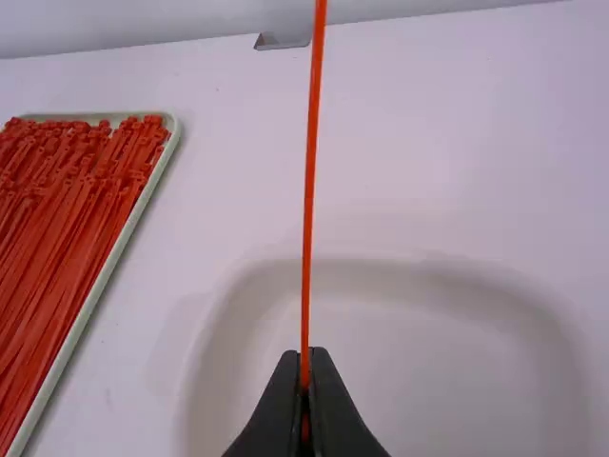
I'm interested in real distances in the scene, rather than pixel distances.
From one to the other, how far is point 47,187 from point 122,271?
145 millimetres

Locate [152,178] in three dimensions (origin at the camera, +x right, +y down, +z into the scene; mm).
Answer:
(-133, -47, 322)

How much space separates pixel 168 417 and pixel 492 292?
202 mm

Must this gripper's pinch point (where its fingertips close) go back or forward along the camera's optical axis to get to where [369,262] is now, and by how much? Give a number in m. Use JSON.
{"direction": "forward", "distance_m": 0.112}

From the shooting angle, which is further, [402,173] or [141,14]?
[141,14]

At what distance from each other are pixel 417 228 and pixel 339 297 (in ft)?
0.226

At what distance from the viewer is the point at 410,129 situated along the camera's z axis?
0.932 feet

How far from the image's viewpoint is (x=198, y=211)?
0.305 m

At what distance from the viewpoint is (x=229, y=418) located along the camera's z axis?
211 millimetres

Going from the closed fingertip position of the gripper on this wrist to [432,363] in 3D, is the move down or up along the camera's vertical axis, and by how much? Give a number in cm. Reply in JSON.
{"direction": "down", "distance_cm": 3.5}

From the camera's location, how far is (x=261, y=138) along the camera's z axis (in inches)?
12.81

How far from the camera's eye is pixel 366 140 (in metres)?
0.291

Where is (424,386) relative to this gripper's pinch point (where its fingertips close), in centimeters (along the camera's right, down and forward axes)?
(6.2, 4.6, 10.0)

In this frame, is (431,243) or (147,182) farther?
(147,182)

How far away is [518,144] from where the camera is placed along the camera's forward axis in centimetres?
25.2

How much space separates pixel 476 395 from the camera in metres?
0.186

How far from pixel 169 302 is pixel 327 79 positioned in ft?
0.768

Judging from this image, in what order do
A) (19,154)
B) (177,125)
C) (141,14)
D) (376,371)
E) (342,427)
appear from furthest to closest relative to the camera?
(141,14) > (19,154) > (177,125) > (376,371) > (342,427)

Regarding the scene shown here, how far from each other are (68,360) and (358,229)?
0.745 ft

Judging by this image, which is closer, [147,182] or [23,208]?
[147,182]

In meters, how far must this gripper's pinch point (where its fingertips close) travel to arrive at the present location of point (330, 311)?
0.136

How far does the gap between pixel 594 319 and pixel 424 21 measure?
0.286 metres

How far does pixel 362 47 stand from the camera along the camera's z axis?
34.8 cm

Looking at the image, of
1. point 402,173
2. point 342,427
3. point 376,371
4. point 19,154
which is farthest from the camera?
point 19,154

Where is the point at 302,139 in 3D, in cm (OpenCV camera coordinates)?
(-0.3, -7.8, 31.1)

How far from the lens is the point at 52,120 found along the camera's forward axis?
425mm

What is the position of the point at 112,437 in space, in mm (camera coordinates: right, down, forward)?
(-123, 130, 234)
